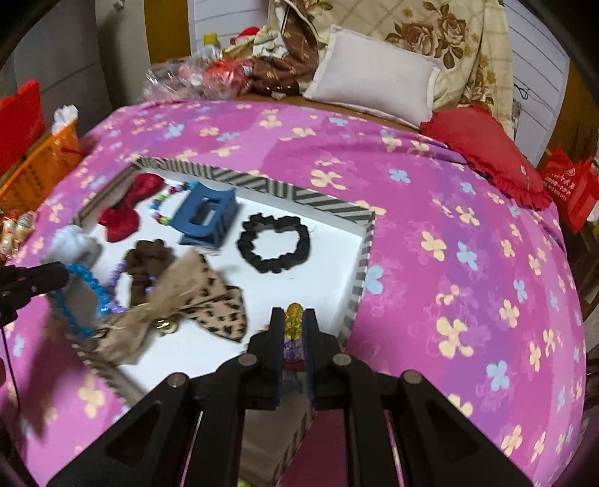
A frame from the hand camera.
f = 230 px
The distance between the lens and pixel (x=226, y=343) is 16.0 centimeters.
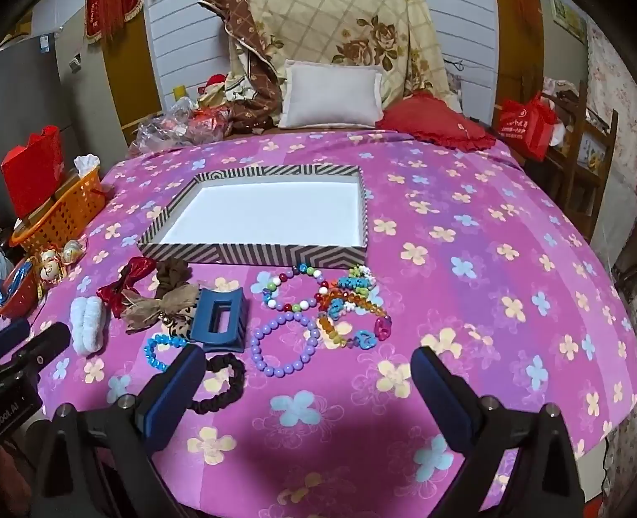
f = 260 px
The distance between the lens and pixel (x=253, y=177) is 46.8 centimeters.
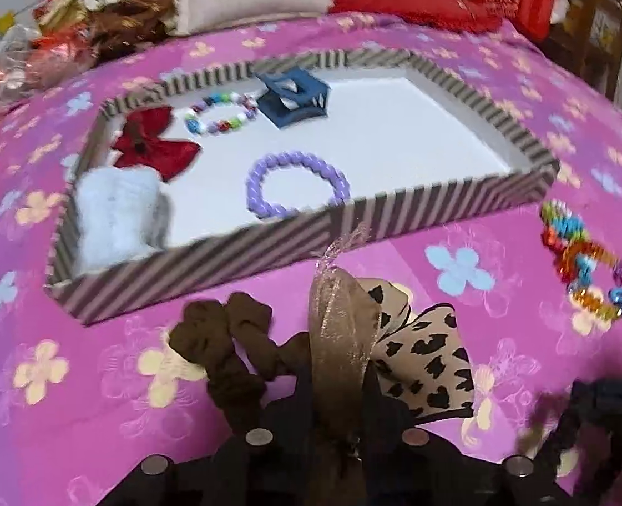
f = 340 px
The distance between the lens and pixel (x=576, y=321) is 15.4 centimeters.
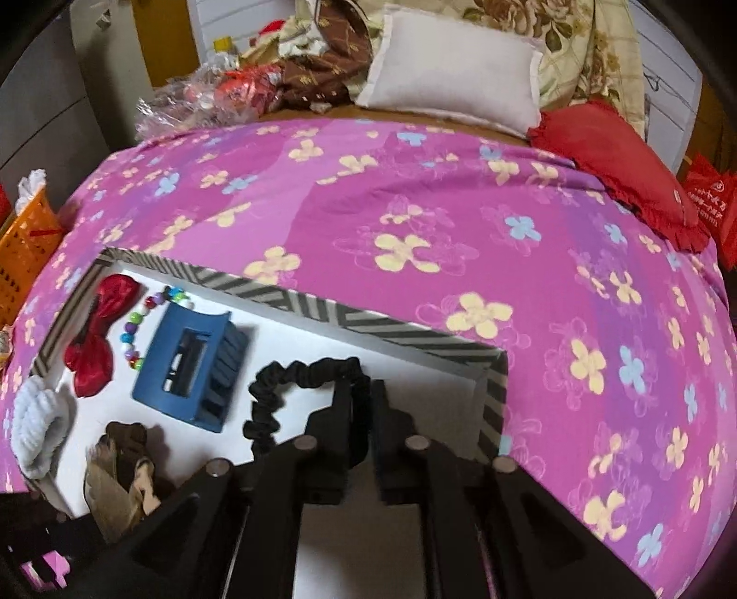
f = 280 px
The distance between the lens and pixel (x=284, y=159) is 29.3 centimeters.
